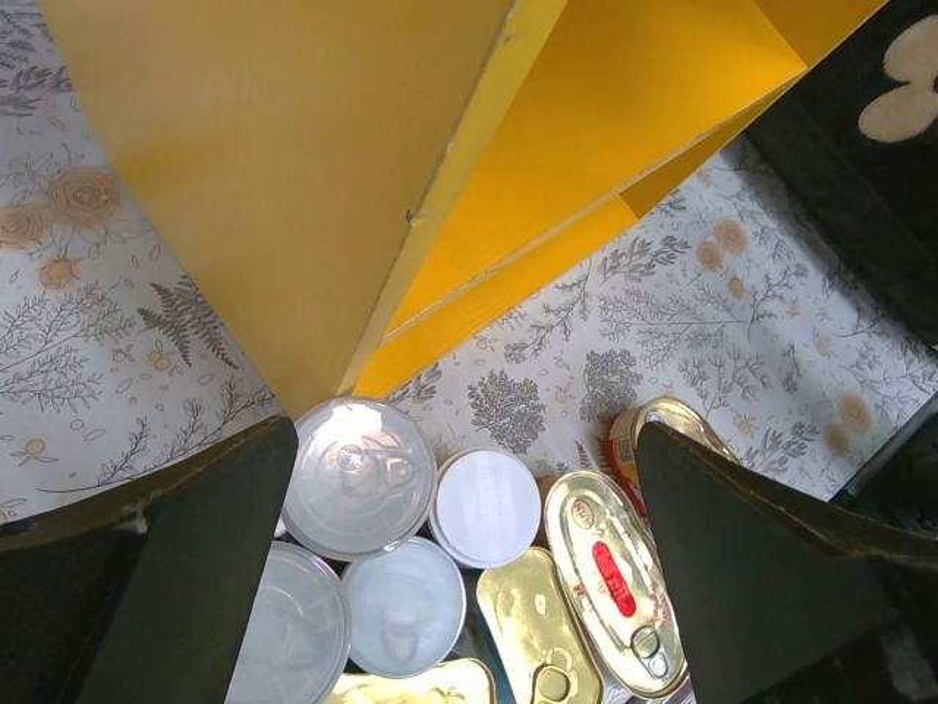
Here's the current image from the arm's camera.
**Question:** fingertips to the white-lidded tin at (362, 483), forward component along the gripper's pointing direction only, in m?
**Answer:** 0.029 metres

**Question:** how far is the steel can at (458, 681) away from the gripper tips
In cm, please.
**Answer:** 21.9 centimetres

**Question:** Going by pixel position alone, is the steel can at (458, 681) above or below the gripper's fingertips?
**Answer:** Below

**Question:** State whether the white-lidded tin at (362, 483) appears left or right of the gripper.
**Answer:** Left

